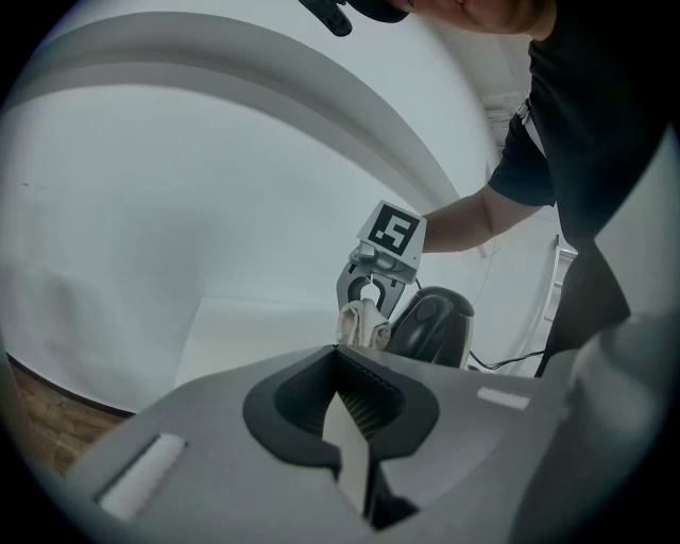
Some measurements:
Operator: How far away from the viewer does the cloth seen at (363, 322) sit? Tell me briefly.
Robot: In this image, the depth of the cloth seen at (363, 322) is roughly 19.5 centimetres.
Operator: Compare point (398, 194) with point (293, 216): which one is closer to the camera? Tell me briefly.
Robot: Out of point (398, 194) and point (293, 216), closest to the camera is point (293, 216).
Operator: From the viewpoint of this shot, is point (328, 232) under 28 centimetres away?
Robot: no
Operator: what is distance of point (253, 217) to the camera
Tell me briefly.
Robot: Looking through the camera, point (253, 217) is about 39.1 centimetres away.
Operator: Distance from camera: which is greater, point (198, 320) or point (479, 296)? Tell me briefly.
Robot: From the camera's viewpoint, the farther of point (198, 320) and point (479, 296) is point (479, 296).
Operator: Tell me how far into the scene point (347, 257) sits, measured from the camera. Tell me briefly.
Robot: Point (347, 257) appears at a camera distance of 59.0 centimetres.
